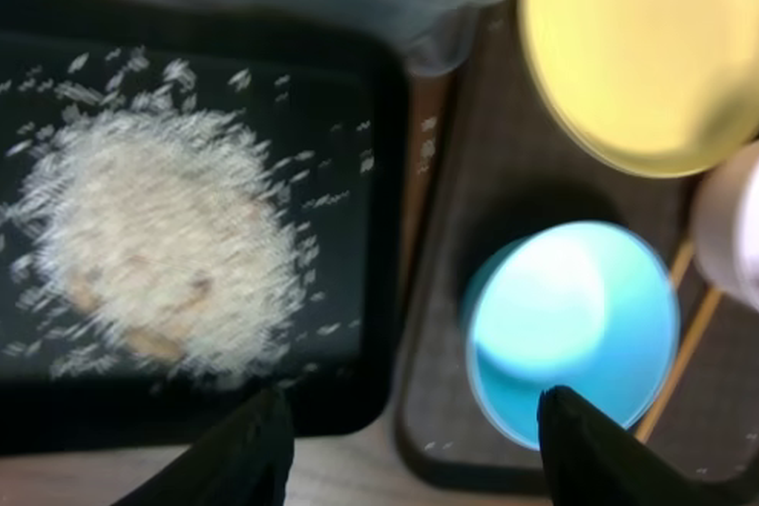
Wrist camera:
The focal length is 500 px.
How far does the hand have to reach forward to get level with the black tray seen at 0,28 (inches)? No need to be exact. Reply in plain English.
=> The forward offset of the black tray seen at 0,28 from the gripper's fingertips along the tool axis is 6in.
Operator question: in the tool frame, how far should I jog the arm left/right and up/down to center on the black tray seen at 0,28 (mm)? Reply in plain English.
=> The in-plane displacement from the gripper axis to the black tray seen at 0,28 amounts to 178mm left and 60mm up.
